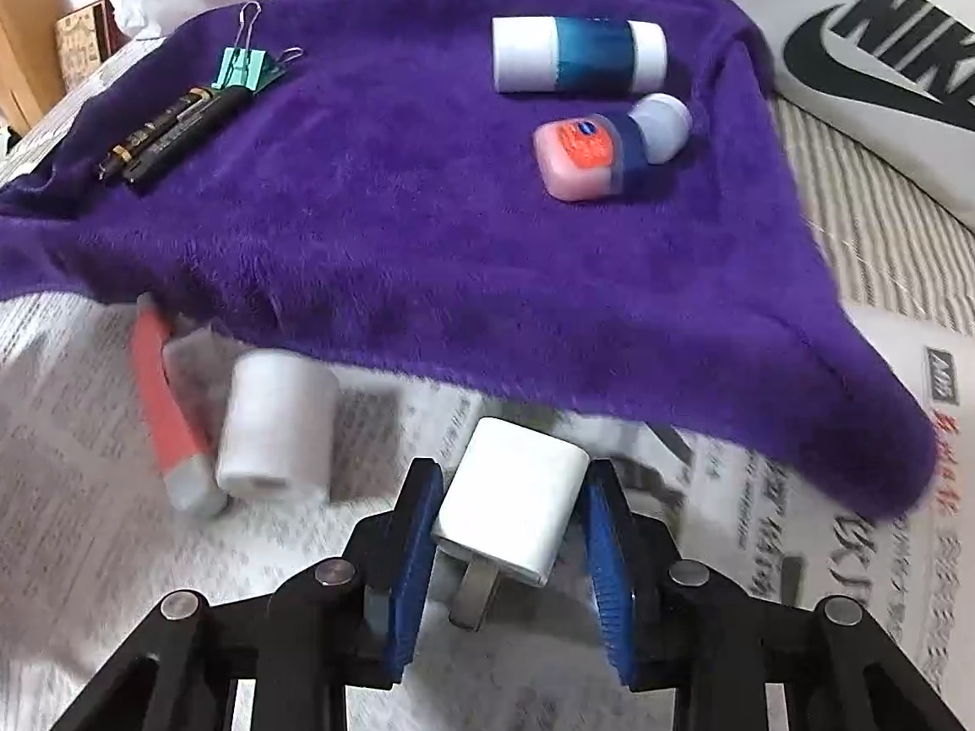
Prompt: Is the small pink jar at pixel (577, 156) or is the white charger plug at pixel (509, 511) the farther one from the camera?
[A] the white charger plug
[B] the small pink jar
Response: [B] the small pink jar

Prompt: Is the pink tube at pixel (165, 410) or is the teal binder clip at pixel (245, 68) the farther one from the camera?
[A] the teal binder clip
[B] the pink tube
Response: [A] the teal binder clip

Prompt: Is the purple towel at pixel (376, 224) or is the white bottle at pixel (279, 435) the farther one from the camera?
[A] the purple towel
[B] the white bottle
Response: [A] the purple towel

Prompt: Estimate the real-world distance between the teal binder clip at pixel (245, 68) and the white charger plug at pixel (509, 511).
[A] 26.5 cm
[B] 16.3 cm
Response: [A] 26.5 cm

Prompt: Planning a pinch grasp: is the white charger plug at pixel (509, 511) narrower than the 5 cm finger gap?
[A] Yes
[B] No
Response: [A] Yes

